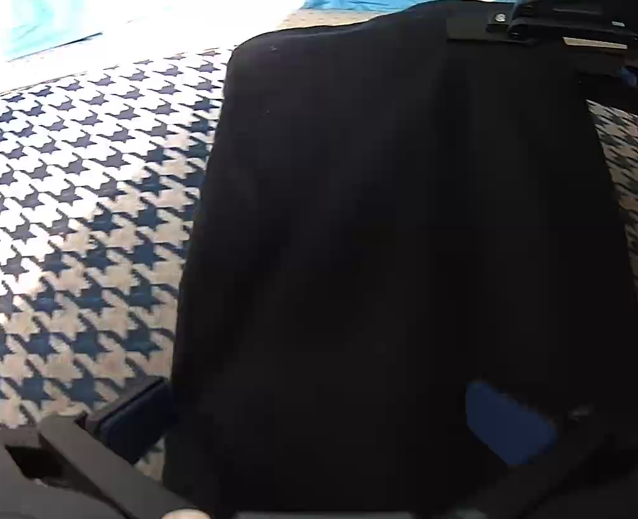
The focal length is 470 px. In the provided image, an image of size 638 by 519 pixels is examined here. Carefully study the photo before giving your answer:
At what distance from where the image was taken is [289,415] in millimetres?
144

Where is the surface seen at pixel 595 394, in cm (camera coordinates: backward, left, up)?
(-13.7, -9.4, -4.5)

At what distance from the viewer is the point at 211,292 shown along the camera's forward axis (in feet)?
0.56

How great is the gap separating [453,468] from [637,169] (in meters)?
0.26

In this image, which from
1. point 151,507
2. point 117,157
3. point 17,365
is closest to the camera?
point 151,507

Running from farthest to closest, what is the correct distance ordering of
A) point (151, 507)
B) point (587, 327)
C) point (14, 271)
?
point (14, 271)
point (587, 327)
point (151, 507)

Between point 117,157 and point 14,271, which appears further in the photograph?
point 117,157

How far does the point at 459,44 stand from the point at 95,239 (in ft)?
0.68

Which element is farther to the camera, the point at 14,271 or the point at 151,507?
the point at 14,271

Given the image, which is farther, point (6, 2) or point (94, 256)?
point (6, 2)

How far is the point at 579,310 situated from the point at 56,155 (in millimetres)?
286

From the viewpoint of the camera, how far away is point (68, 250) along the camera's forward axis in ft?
0.70

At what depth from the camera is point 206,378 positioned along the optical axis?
15.0cm

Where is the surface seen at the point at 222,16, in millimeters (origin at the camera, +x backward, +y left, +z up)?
(-332, 76, 192)

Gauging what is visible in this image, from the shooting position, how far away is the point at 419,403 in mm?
146

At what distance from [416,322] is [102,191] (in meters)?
0.18

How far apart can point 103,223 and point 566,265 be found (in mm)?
216

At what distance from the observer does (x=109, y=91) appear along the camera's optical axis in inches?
11.39

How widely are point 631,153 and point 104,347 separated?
35.1 centimetres

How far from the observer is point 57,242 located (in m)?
0.22

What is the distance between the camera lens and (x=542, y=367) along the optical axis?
0.476 ft

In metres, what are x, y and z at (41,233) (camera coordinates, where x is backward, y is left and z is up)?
(-0.219, 0.147, 0.014)

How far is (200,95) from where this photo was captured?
285 millimetres
